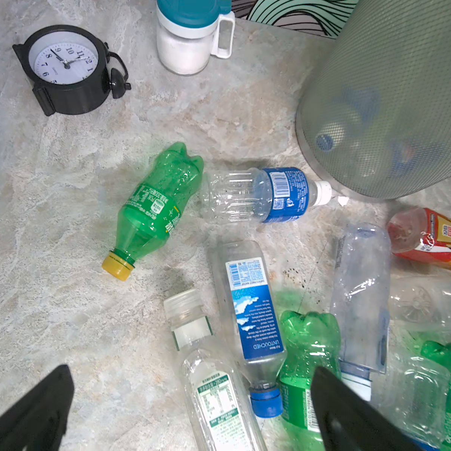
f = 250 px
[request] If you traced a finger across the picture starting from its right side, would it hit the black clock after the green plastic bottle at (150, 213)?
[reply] yes
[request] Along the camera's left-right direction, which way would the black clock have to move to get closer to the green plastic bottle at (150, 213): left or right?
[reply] right
